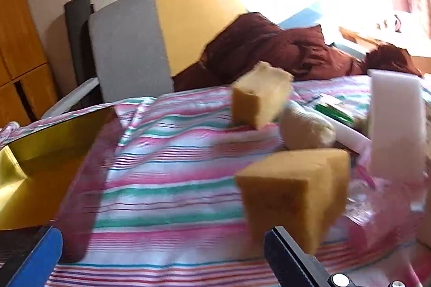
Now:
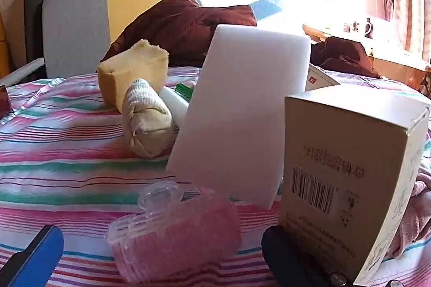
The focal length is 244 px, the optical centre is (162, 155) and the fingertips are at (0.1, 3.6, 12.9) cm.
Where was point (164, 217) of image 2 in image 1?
[378, 200]
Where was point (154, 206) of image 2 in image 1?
[361, 197]
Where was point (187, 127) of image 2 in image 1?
[377, 145]
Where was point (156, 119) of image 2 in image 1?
[329, 135]
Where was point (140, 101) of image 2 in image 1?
[316, 121]
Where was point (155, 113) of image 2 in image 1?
[328, 130]
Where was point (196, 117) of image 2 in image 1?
[381, 138]
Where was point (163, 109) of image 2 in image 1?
[331, 127]
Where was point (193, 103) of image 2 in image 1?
[375, 129]
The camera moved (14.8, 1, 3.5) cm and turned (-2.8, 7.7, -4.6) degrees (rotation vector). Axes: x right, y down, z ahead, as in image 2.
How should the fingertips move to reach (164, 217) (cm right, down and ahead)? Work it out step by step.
Same point in image 1: (378, 200)
Lens distortion: too large to triangulate
Depth by eye: about 12.2 cm
Right of the camera = (x - centre x) * depth / focal length = (164 - 162) * 12.2 / 244 = 0.1 cm
Down from the camera = (y - centre y) * depth / focal length = (217 - 155) * 12.2 / 244 = 3.1 cm
Offset = (right, down, depth) - fingertips = (0.1, 3.1, 12.2) - (0.1, 3.6, 12.9) = (0.0, -0.5, -0.7) cm
Would closing now pinch that exact spot? yes
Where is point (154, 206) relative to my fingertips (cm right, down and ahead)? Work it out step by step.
Same point in image 1: (361, 197)
Lens distortion: too large to triangulate
Depth by eye: about 14.3 cm
Right of the camera = (x - centre x) * depth / focal length = (154 - 162) * 14.3 / 244 = -0.5 cm
Down from the camera = (y - centre y) * depth / focal length = (206 - 155) * 14.3 / 244 = 3.0 cm
Offset = (right, down, depth) - fingertips = (-0.5, 3.0, 14.3) - (0.1, 3.6, 12.9) = (-0.6, -0.6, 1.4) cm
Would closing now pinch that exact spot? maybe
